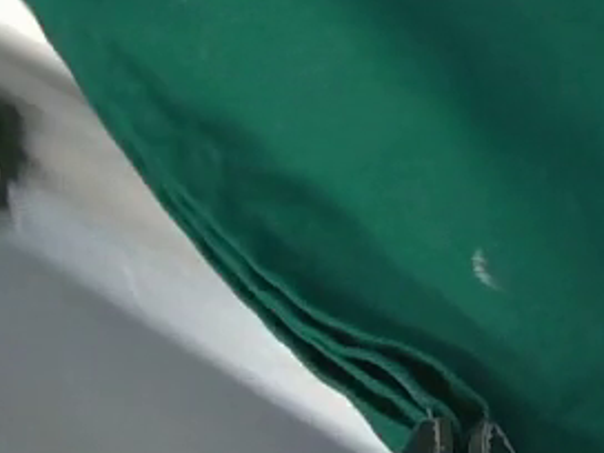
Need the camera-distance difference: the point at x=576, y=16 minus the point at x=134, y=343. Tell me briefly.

Estimated -0.245 m.

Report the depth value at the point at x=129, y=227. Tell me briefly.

Around 0.456 m.

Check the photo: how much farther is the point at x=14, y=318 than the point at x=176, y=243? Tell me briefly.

by 0.111 m

